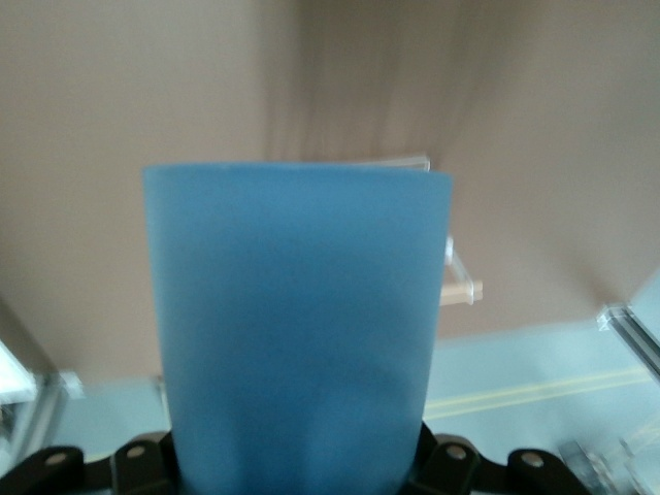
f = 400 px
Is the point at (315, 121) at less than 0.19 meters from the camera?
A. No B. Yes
A.

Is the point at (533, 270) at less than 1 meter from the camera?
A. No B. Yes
B.

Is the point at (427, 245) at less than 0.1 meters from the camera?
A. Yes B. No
A.

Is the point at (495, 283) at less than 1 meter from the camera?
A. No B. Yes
B.

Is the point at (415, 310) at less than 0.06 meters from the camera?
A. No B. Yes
A.

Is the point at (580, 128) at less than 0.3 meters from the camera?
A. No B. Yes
A.

